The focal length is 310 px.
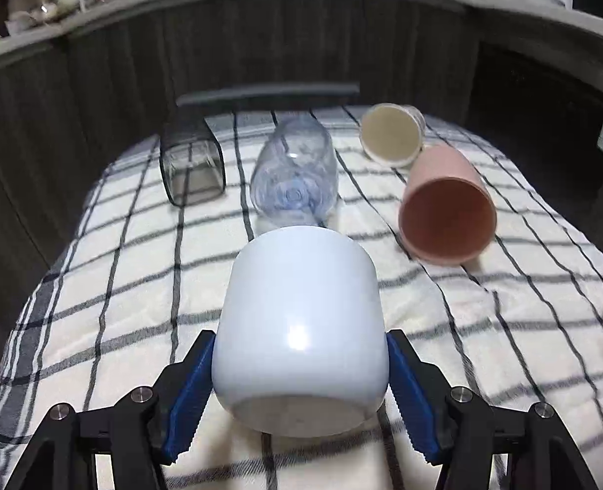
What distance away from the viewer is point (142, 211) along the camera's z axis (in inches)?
11.04

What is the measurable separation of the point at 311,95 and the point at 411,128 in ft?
2.265

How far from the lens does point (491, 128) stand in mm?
795

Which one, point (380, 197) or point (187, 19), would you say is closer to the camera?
point (380, 197)

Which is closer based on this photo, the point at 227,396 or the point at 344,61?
the point at 227,396

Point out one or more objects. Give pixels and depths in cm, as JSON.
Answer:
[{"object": "white cup", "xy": [300, 333], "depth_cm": 8.6}]

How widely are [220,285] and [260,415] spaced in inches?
5.07

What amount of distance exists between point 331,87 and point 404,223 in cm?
82.3

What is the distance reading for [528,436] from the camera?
4.9cm

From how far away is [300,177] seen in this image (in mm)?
218

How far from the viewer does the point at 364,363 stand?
3.38 inches

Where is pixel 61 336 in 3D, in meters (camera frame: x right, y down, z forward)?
(-0.180, 0.066, 0.168)

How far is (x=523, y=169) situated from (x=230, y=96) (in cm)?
91.0

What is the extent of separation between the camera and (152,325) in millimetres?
181

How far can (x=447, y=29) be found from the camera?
72.8 centimetres

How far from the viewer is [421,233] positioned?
0.729ft

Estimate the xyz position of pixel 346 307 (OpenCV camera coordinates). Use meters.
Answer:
(0.015, 0.020, 0.097)
